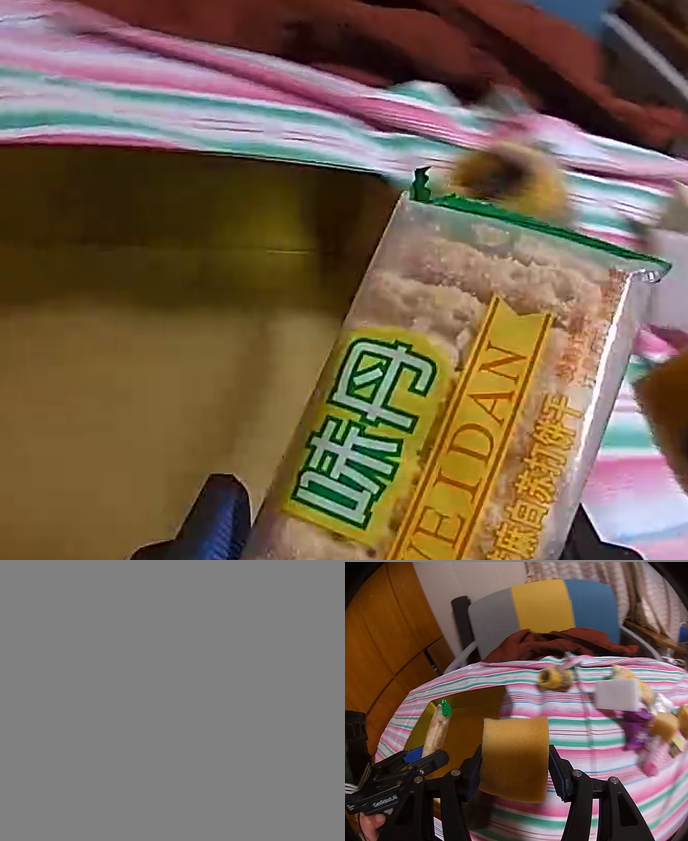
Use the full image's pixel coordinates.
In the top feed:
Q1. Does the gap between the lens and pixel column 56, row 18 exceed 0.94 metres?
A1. no

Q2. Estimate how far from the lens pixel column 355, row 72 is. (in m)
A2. It's roughly 0.538 metres from the lens.

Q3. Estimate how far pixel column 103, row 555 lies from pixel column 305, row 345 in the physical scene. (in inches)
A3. Approximately 4.7 inches.

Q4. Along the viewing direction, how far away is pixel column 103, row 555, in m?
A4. Somewhere near 0.180 metres.

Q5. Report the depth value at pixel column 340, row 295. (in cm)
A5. I'd say 29.0 centimetres.

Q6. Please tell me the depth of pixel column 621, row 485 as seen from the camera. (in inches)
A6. Approximately 10.0 inches.

